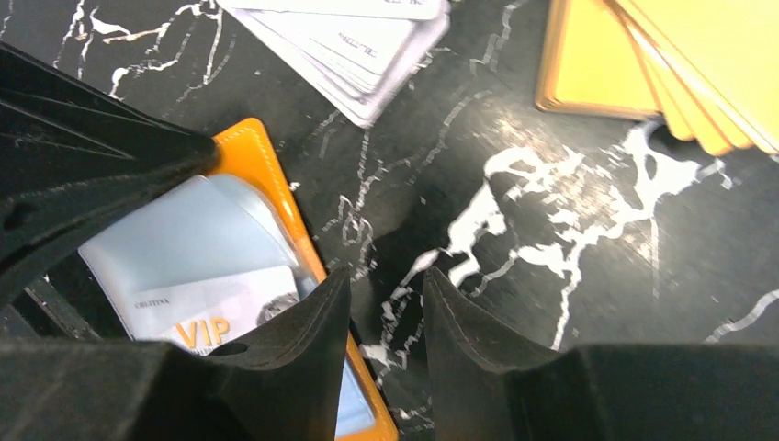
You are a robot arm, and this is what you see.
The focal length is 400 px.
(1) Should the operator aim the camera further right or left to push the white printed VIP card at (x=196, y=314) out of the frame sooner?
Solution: Right
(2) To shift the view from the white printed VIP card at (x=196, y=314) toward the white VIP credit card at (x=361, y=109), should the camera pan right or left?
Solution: Right
